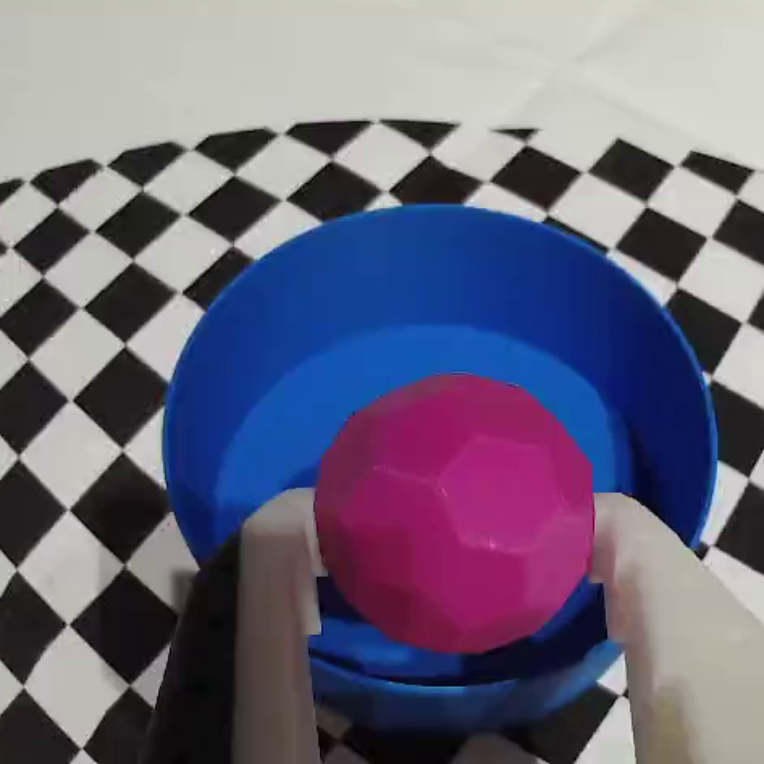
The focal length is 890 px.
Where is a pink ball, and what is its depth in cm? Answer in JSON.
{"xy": [457, 509], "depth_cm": 10.4}
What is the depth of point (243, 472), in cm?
18.6
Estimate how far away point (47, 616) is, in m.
0.163
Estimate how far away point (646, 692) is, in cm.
8.6
